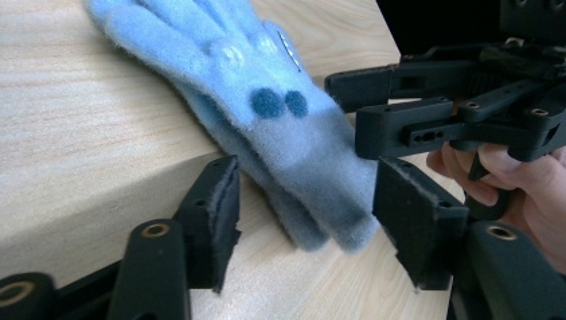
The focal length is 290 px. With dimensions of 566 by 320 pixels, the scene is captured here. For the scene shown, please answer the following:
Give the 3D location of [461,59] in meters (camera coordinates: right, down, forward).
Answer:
(0.108, -0.061, 0.175)

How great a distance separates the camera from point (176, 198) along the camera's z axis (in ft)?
0.306

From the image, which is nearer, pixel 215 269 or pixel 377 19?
pixel 215 269

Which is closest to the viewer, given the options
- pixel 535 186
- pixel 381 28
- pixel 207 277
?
pixel 207 277

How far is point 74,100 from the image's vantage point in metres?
0.080

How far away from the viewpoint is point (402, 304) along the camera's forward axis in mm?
176

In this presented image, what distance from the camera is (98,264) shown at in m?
0.072

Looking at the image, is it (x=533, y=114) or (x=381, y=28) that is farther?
(x=381, y=28)

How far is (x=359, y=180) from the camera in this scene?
124 millimetres

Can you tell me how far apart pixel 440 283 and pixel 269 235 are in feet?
0.207

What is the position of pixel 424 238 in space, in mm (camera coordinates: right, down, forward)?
(34, 19, 70)

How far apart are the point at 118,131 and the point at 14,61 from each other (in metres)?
0.029

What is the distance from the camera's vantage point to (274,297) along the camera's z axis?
108mm

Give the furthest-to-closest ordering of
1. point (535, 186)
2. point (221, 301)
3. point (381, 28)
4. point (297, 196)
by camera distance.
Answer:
point (381, 28) → point (535, 186) → point (297, 196) → point (221, 301)

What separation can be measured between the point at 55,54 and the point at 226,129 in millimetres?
54

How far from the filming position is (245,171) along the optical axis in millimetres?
115

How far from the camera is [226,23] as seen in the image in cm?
11.0

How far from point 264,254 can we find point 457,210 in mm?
70

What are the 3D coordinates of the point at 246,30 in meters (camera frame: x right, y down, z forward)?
(-0.015, -0.054, 0.119)

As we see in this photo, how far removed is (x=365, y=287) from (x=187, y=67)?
0.446ft

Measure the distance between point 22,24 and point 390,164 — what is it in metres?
0.109

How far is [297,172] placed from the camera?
110mm
